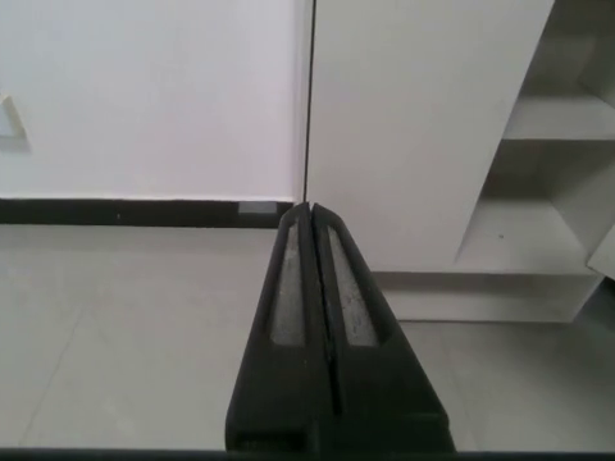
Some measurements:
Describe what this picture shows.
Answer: A black gripper points over a pale floor toward a white wall with a dark baseboard and a white cabinet with open shelves on the right.
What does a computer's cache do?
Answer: It keeps frequently used data close at hand so it can be reached faster.
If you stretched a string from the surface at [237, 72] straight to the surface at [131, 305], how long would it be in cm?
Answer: 48.1 centimetres
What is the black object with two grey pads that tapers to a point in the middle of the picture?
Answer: The gripper's closed fingers
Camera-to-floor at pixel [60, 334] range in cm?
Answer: 72.8 centimetres
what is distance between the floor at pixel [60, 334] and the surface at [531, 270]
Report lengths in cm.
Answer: 83.3 centimetres
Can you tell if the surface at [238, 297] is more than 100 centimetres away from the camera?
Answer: no
